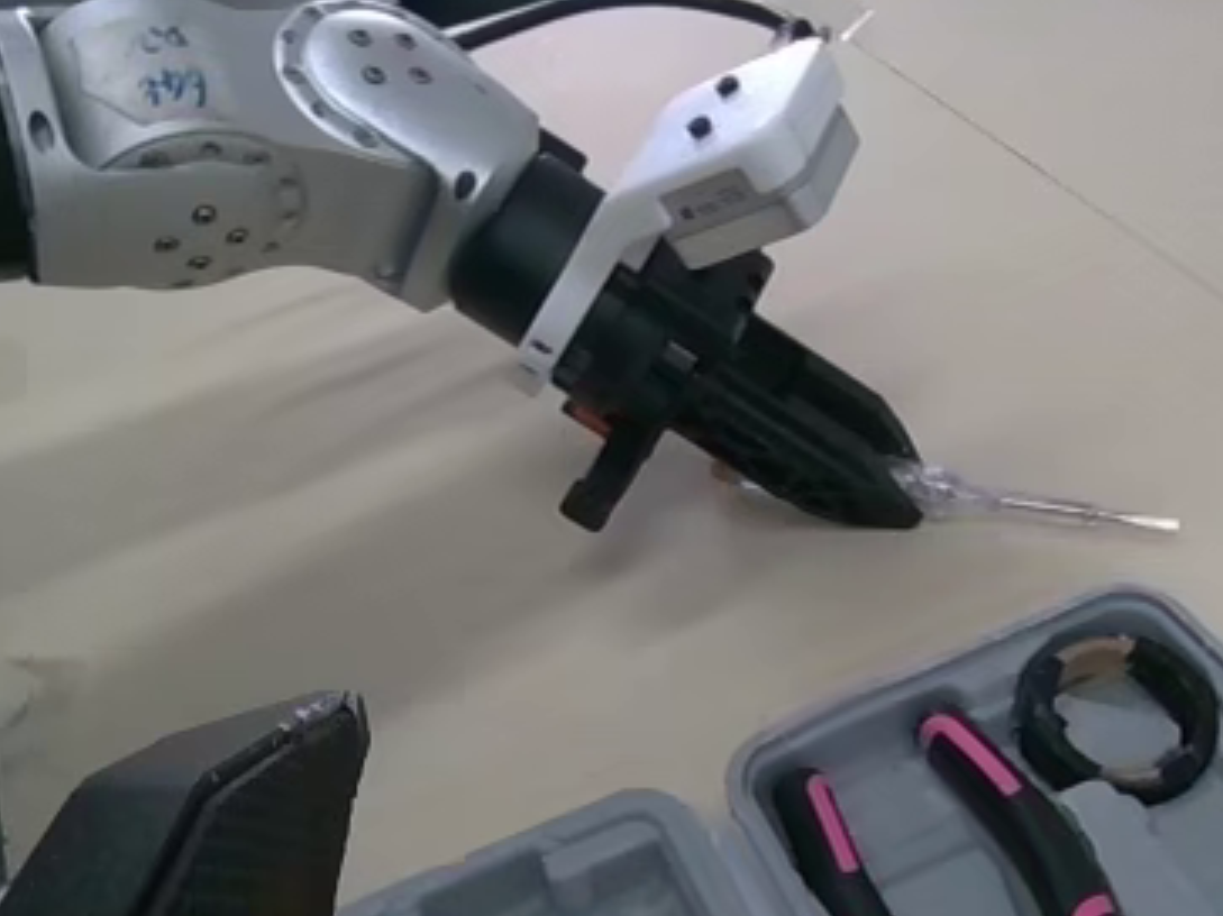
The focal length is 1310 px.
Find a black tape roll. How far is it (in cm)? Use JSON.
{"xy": [1079, 661], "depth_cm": 30.9}
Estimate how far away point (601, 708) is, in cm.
34.2
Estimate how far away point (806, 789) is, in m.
0.29
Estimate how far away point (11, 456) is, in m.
0.45
